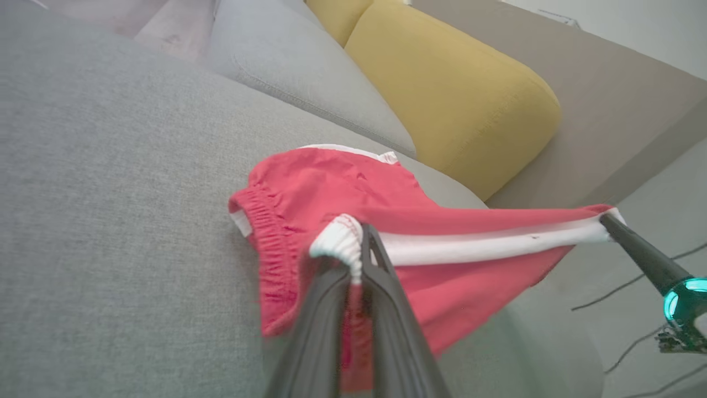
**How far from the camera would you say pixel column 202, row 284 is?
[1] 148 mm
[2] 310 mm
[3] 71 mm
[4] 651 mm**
1

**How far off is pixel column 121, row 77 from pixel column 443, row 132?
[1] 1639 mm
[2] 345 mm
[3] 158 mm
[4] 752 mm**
4

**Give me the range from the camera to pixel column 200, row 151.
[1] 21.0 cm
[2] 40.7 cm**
1

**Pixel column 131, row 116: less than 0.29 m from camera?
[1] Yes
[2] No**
1

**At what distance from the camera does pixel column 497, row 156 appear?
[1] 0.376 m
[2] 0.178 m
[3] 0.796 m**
3

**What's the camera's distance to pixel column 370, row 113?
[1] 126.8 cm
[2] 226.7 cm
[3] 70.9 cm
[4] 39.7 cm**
3

